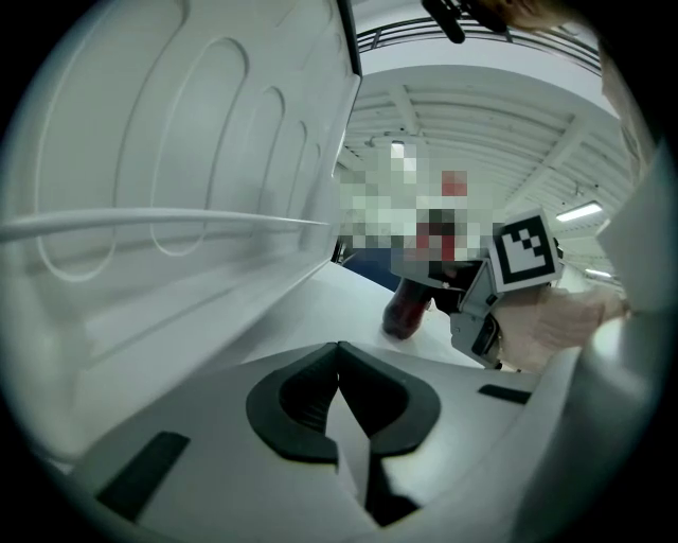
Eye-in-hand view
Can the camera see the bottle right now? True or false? true
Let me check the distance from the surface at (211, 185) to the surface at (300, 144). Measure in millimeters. 134
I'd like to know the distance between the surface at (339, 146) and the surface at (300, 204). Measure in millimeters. 138
